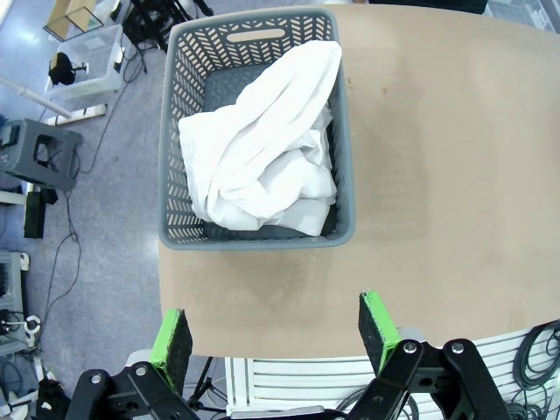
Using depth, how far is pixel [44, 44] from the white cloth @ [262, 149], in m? 2.716 m.
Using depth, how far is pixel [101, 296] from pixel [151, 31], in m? 1.361 m.
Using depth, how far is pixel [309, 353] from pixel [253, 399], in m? 0.258 m.
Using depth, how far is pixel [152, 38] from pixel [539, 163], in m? 1.855 m.
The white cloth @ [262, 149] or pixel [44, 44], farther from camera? Pixel [44, 44].
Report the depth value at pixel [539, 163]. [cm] 41.6 cm.
